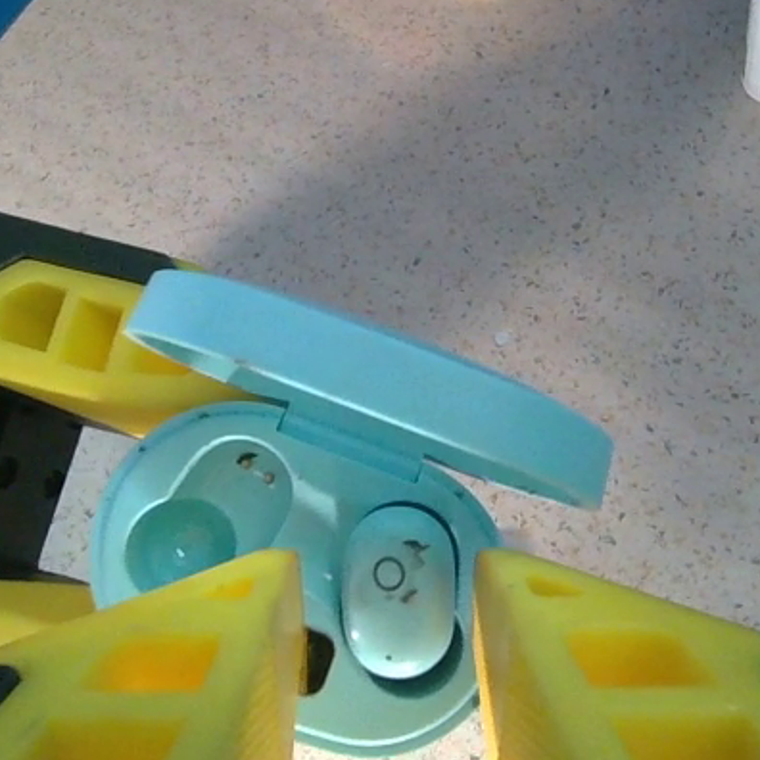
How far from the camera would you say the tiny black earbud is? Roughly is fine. I don't see a tiny black earbud.
